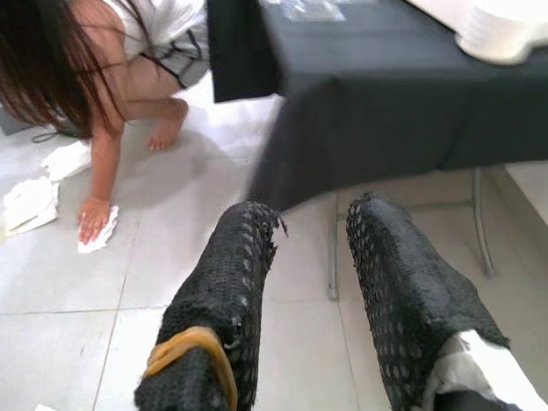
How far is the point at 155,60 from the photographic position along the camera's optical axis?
1.08 meters

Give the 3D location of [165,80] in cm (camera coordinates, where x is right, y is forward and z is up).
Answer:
(-35.1, 114.1, 40.4)

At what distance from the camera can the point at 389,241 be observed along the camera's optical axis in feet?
0.23

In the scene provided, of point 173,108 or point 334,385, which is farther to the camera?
point 173,108

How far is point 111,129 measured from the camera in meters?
1.02

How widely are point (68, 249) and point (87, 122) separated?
404 mm

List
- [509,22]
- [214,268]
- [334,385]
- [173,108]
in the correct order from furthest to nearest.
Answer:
[173,108], [334,385], [509,22], [214,268]

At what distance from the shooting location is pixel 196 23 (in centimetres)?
107.2

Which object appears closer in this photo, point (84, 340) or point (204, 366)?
point (204, 366)

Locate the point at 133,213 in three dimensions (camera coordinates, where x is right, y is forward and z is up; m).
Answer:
(-0.475, 1.197, -0.028)

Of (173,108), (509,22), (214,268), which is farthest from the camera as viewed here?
(173,108)

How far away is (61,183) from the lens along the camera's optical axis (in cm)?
128.0

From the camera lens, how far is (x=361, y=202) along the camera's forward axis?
9.4cm

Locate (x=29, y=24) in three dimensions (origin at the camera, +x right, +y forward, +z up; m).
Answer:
(-0.548, 0.794, 0.407)

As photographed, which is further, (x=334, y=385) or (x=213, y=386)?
(x=334, y=385)

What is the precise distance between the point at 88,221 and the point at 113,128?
313 millimetres

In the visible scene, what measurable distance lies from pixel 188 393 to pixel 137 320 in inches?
39.46

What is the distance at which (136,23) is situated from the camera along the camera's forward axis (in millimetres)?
926

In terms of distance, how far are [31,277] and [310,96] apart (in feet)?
3.60

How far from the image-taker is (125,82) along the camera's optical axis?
100.3 cm

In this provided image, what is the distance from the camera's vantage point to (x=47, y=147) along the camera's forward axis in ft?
4.56

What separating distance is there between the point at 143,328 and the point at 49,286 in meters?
0.32

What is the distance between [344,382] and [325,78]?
811 mm
